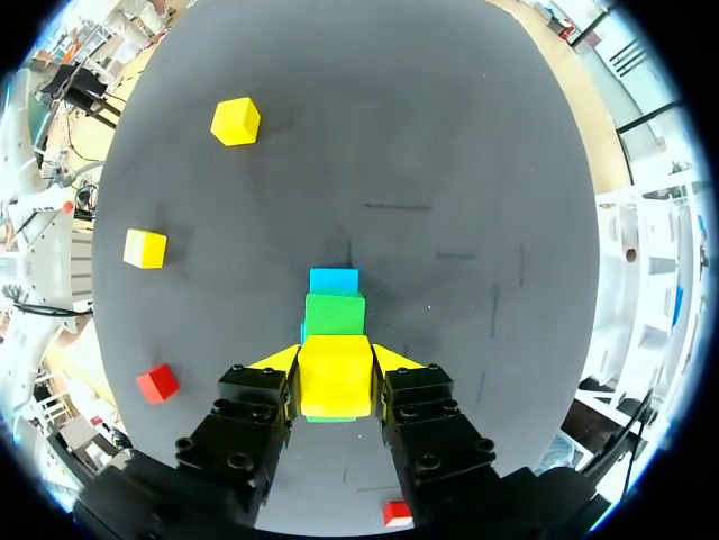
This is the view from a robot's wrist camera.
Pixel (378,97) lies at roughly 6.8 inches from the camera.
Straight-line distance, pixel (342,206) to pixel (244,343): 5.3 inches.
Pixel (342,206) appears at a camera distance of 6.8 inches.
